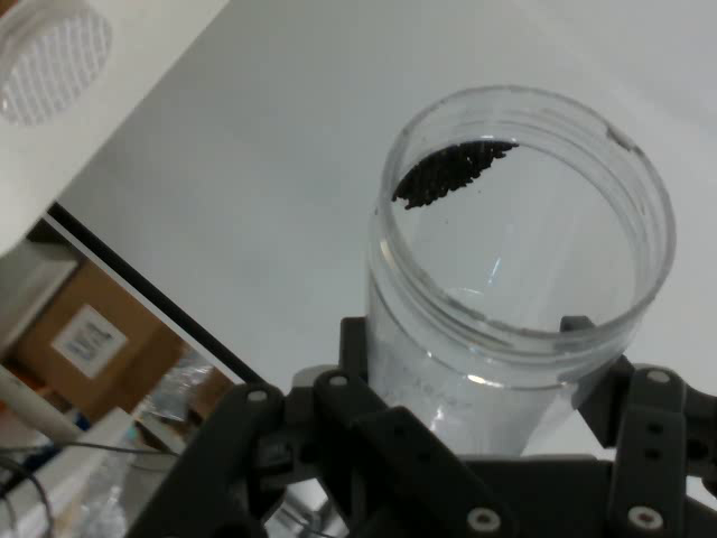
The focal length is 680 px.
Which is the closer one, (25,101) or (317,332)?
(25,101)

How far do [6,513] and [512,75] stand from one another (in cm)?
81.6

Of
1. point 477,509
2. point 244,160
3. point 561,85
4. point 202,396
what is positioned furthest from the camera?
point 202,396

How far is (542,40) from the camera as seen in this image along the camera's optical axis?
91.5 centimetres

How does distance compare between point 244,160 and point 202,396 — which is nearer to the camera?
point 244,160

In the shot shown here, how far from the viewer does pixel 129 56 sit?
63.3 cm

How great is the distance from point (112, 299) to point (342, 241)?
1.533 ft

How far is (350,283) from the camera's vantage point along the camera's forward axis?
3.349 feet

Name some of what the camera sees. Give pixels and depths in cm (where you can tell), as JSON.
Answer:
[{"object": "black grains", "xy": [448, 181]}, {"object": "perforated lid", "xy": [50, 67], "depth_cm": 30.9}, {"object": "jar", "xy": [527, 304]}]

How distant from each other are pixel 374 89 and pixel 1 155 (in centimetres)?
52.7

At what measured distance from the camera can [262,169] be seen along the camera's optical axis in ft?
3.316

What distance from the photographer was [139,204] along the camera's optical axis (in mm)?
1053

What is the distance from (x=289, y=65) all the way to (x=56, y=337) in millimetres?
656

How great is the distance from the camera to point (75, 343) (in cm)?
122.2

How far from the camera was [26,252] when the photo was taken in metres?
1.085

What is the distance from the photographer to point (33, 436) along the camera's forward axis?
113.5cm

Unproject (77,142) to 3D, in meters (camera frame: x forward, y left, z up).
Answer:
(0.673, 0.277, 0.124)

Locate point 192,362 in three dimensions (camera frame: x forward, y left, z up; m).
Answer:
(1.288, 0.317, -0.179)
